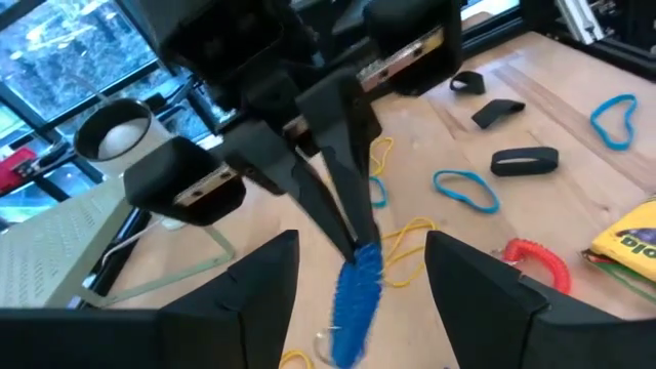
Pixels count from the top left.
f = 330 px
[request] how far forward must the claw go to be level with the yellow-green crayon box at pixel [625, 242]
Report lengths in cm.
[reply] 9.7cm
[request] sideways move needed to align with the yellow-green crayon box at pixel [625, 242] (cm)?
[reply] 18.5cm to the right
